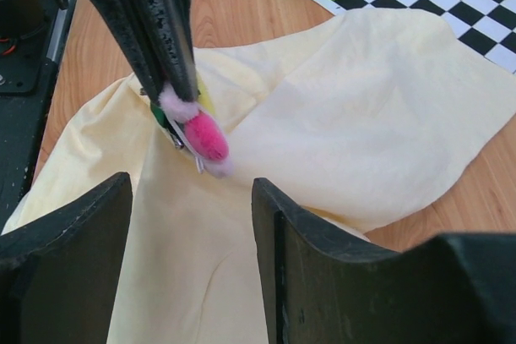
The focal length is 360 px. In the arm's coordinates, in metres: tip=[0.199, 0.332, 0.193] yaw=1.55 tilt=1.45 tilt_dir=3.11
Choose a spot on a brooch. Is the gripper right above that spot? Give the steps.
Brooch: at (205, 139)
Where the gripper would land: (190, 182)
Error right in the image ≈ 0.004 m
Error up in the image ≈ 0.001 m
Image right, in the arm's axes = (cos(yaw), sin(yaw)) = (cos(1.55), sin(1.55)) = (0.021, 1.000)
Image up, in the arm's axes = (-sin(yaw), cos(yaw)) = (-1.000, 0.021)
Move = error right * image right + error up * image up = 0.004 * (0.021, 1.000) + 0.001 * (-1.000, 0.021) = (-0.001, 0.004) m
Goal = tip + move = (0.199, 0.332) + (-0.001, 0.004) = (0.198, 0.336) m
Length of the move = sqrt((-0.001)^2 + 0.004^2) = 0.004 m
Lined up (within 0.02 m)? 0.004 < 0.02, so yes
